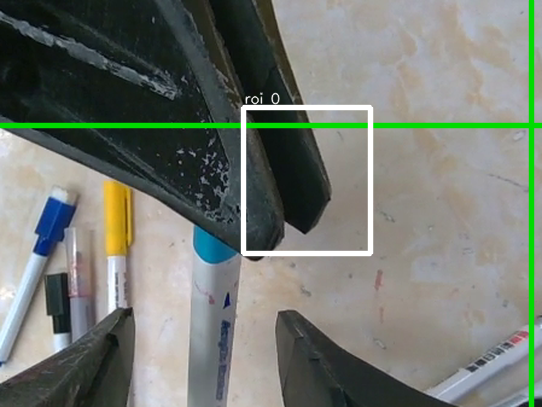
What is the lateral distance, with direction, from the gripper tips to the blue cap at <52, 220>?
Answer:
Left: 9.0 cm.
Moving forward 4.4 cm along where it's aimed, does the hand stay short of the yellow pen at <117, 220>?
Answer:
Yep.
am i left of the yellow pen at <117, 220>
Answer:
Nope.
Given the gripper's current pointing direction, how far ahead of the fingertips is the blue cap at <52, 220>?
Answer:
10.5 cm.
